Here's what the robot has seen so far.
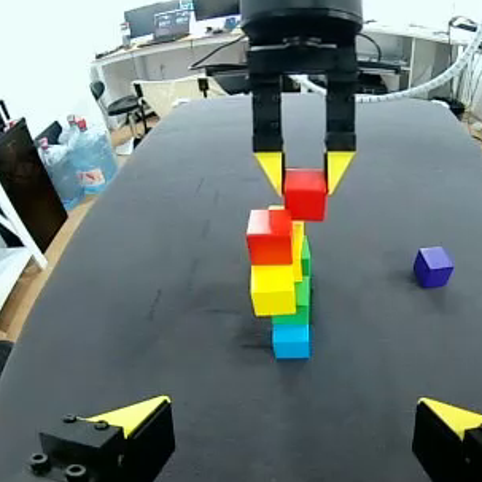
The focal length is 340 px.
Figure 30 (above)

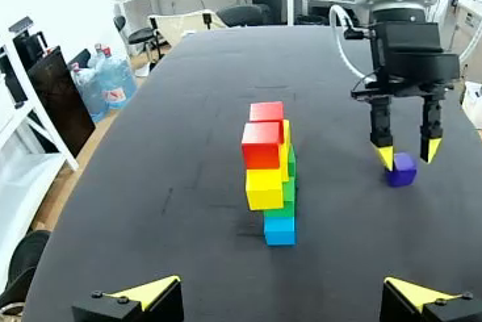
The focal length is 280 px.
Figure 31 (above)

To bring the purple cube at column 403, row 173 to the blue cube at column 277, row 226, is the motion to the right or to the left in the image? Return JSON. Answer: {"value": "left"}
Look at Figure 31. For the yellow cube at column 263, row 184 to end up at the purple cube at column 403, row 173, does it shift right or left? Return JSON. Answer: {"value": "right"}
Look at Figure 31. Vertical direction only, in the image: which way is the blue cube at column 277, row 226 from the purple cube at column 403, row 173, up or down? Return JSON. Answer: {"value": "down"}
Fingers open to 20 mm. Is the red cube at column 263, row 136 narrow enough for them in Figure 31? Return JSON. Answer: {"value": false}
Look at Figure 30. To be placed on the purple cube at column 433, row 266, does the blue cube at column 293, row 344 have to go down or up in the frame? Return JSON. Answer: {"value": "up"}
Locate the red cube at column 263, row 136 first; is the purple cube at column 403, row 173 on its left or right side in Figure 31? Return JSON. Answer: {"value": "right"}
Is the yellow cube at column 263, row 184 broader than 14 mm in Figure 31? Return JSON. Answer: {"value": true}
